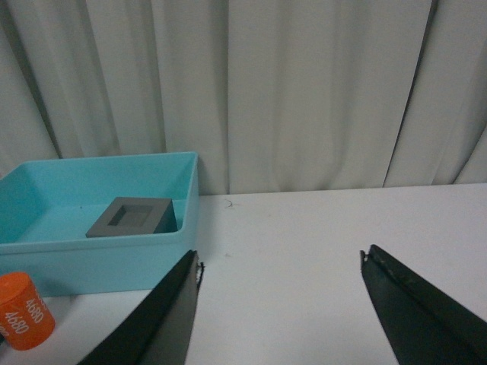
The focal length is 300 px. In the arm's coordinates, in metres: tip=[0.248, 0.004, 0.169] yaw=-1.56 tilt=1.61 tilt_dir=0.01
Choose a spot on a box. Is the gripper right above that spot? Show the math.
Box: pixel (114, 258)
Spot straight below the gripper: below the image
Offset right in the image: about -0.175 m
Offset up in the image: about 0.209 m
Image right, in the arm's axes = (cos(yaw), sin(yaw)) = (cos(-1.56), sin(-1.56)) = (0.011, -1.000)
Image up, in the arm's axes = (-sin(yaw), cos(yaw)) = (1.000, 0.011)
Move = offset right * image right + offset up * image up = -0.175 * (0.011, -1.000) + 0.209 * (1.000, 0.011) = (0.207, 0.177) m
New position = tip + move = (0.248, 0.004) + (0.207, 0.177) = (0.455, 0.181) m
Length of the move = sqrt(0.207^2 + 0.177^2) = 0.272 m
Lined up (within 0.02 m)? 0.272 >= 0.02, so no
